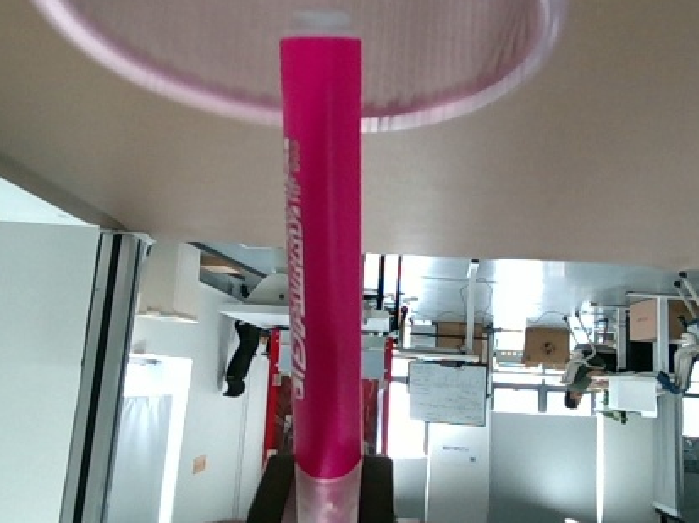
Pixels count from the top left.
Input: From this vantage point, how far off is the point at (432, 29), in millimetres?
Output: About 145 mm.
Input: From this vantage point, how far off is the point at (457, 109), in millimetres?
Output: About 142 mm.
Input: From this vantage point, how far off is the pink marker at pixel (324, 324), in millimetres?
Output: About 120 mm.
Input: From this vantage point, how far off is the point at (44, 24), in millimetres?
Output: About 298 mm.
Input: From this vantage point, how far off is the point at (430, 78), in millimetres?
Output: About 144 mm.
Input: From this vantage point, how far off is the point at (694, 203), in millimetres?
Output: About 516 mm.
